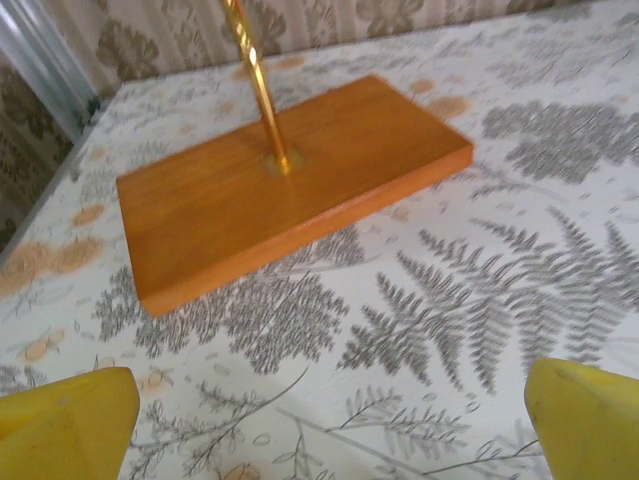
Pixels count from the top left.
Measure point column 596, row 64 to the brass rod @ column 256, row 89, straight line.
Approx. 10.7 in
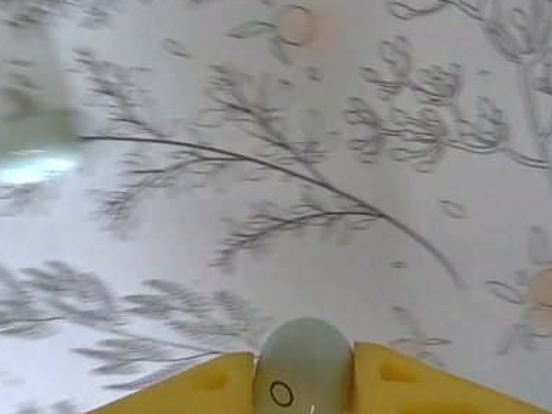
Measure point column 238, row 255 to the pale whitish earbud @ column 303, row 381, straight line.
Approx. 2.5 in
